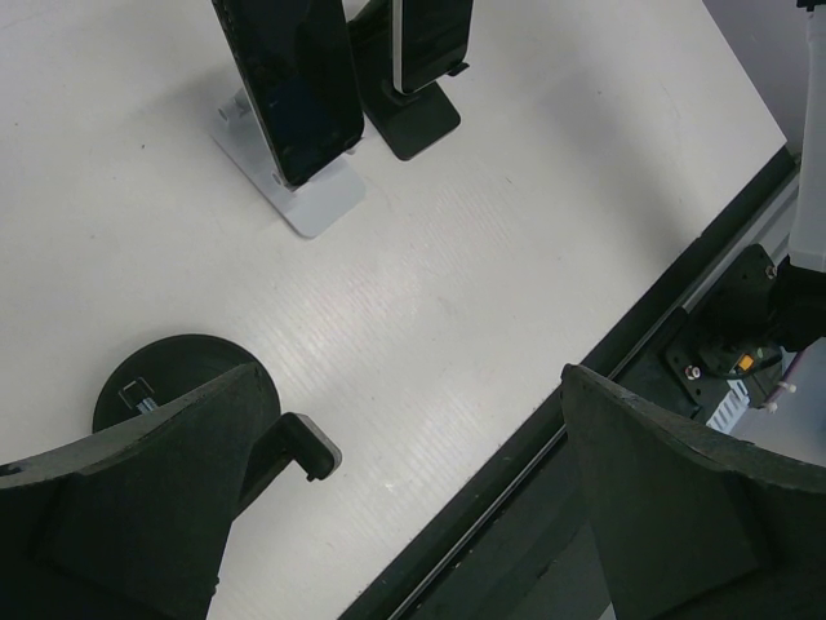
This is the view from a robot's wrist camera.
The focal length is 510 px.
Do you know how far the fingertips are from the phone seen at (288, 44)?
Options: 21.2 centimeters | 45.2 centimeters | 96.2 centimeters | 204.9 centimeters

21.2 centimeters

